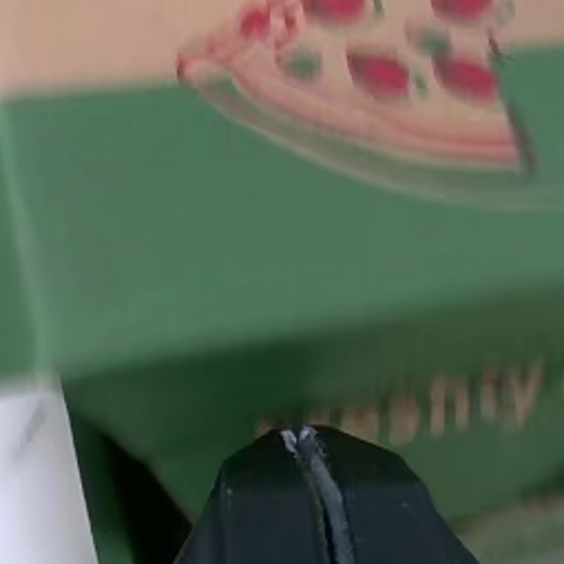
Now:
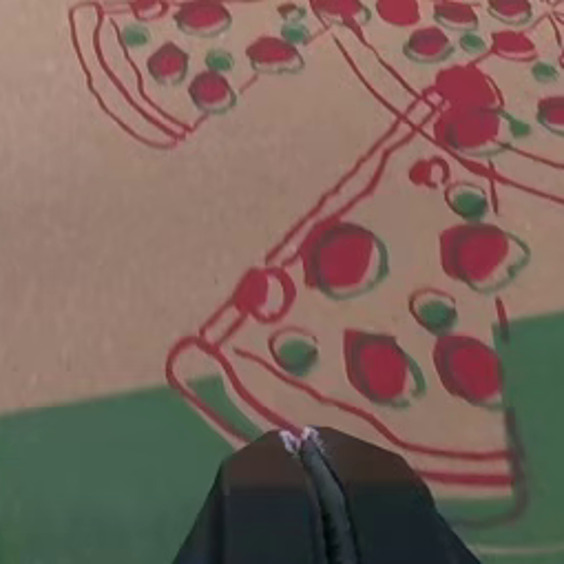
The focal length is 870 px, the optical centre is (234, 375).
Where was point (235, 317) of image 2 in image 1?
moved
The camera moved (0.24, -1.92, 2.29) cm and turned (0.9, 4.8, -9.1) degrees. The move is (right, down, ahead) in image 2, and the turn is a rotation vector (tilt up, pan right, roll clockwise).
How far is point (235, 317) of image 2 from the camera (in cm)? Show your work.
Same point in image 1: it moved, so can't triangulate
Depth by eye ≈ 11.5 cm
